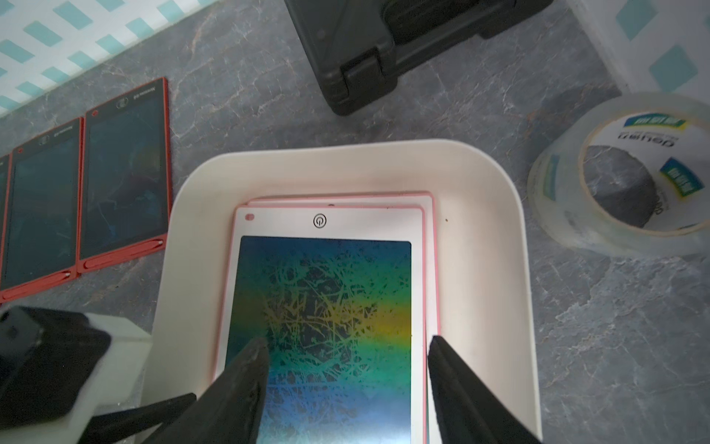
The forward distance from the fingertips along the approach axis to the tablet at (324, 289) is eleven centimetres.
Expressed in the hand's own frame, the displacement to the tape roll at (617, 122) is nineteen centimetres right, six centimetres up and thirteen centimetres forward.
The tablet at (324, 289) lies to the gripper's left.
